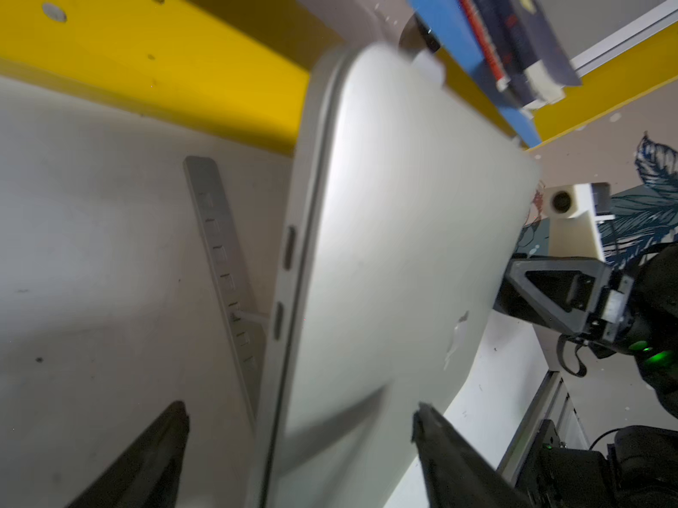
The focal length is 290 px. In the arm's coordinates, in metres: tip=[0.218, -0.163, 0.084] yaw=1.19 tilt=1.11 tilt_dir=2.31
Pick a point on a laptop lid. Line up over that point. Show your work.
Laptop lid: at (387, 222)
Where the gripper would land: (304, 415)
Gap right in the image ≈ -0.017 m, after correcting for the viewing angle (in raw pixels, the point is right of the landing spot)
Gap up in the image ≈ 0.038 m
Image right, in the arm's axes = (cos(yaw), sin(yaw)) = (cos(1.19), sin(1.19)) = (0.372, 0.928)
Image up, in the arm's axes = (-sin(yaw), cos(yaw)) = (-0.928, 0.372)
Move = gap right × image right + gap up × image up = -0.017 × (0.372, 0.928) + 0.038 × (-0.928, 0.372) = (-0.042, -0.002) m
Goal = tip + move = (0.218, -0.163) + (-0.042, -0.002) = (0.176, -0.165) m
Distance to move = √((-0.042)² + (-0.002)²) = 0.042 m
Lined up to begin with (within 0.02 m)? 0.042 ≥ 0.02, so no
